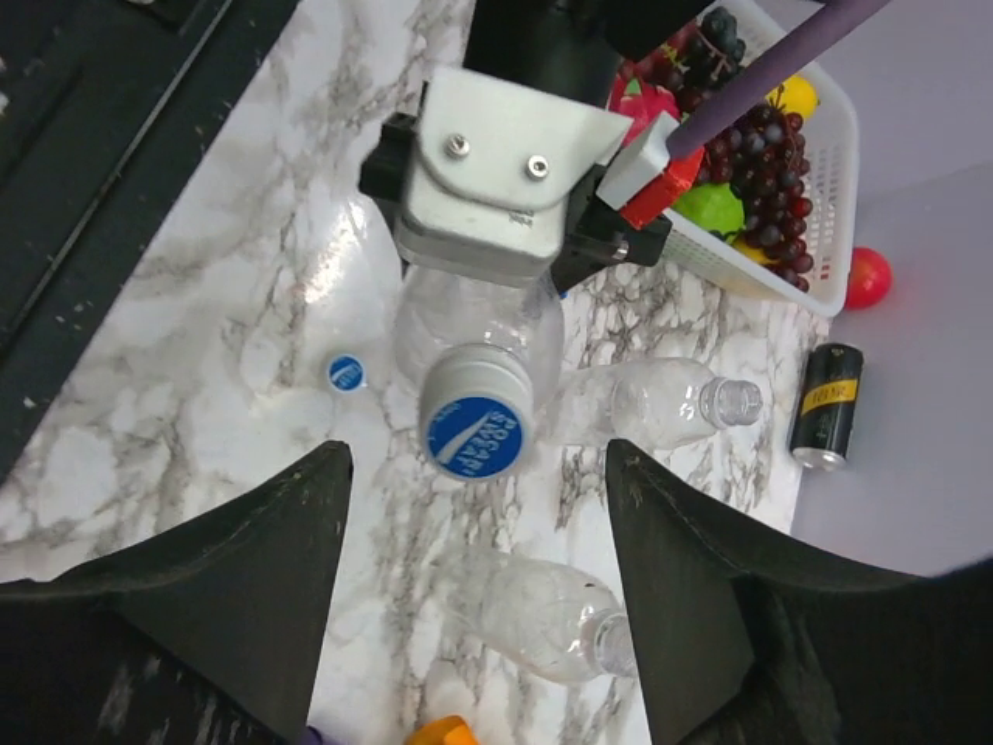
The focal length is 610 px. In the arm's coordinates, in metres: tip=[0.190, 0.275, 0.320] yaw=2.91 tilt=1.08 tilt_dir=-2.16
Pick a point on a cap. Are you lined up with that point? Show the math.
Cap: at (477, 395)
Where the gripper would land if lowered vertically: (461, 455)
Error right in the image: about -0.001 m
Error up in the image: about 0.015 m
Image right, in the arm's axes = (cos(yaw), sin(yaw)) = (cos(2.91), sin(2.91)) = (-0.973, 0.230)
Image up, in the arm's axes = (-sin(yaw), cos(yaw)) = (-0.230, -0.973)
Move = error right * image right + error up * image up = -0.001 * (-0.973, 0.230) + 0.015 * (-0.230, -0.973) = (-0.002, -0.015) m
Target = tip + move = (0.190, 0.275) + (-0.002, -0.015) = (0.188, 0.260) m
Length of the move = sqrt((-0.002)^2 + (-0.015)^2) = 0.015 m
Lined up (within 0.02 m)? 0.015 < 0.02, so yes
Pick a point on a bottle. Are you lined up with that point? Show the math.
Bottle: at (550, 616)
Where the gripper would land if lowered vertically: (461, 455)
Error right in the image: about 0.134 m
Error up in the image: about -0.093 m
Image right, in the arm's axes = (cos(yaw), sin(yaw)) = (cos(2.91), sin(2.91)) = (-0.973, 0.230)
Image up, in the arm's axes = (-sin(yaw), cos(yaw)) = (-0.230, -0.973)
Move = error right * image right + error up * image up = 0.134 * (-0.973, 0.230) + (-0.093) * (-0.230, -0.973) = (-0.109, 0.121) m
Target = tip + move = (0.190, 0.275) + (-0.109, 0.121) = (0.081, 0.396) m
Length of the move = sqrt((-0.109)^2 + 0.121^2) = 0.163 m
Lined up (within 0.02 m)? 0.163 >= 0.02, so no
